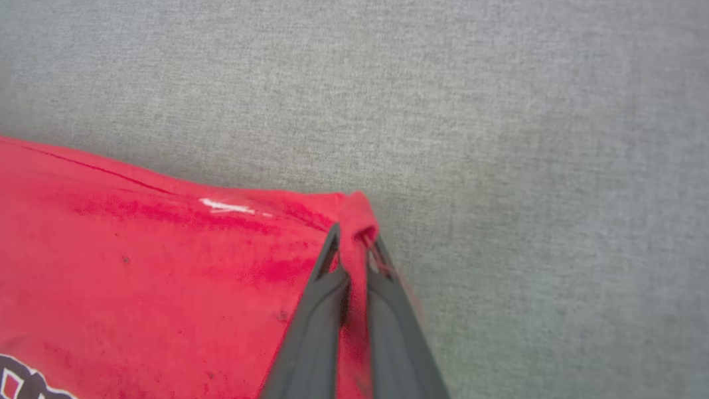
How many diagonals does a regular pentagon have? A regular pentagon has five diagonals.
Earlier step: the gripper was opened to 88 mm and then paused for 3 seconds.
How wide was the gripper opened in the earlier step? 88 mm
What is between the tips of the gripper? A fold of red cloth
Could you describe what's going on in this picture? A dark gripper is at the edge of a piece of bright red cloth, with a fold of the cloth between its fingers. The cloth lies on a plain grey, fabric-like surface, and part of a black and white print shows in the lower left corner.
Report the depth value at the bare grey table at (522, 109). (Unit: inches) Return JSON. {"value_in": 5.5}
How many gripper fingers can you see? Two
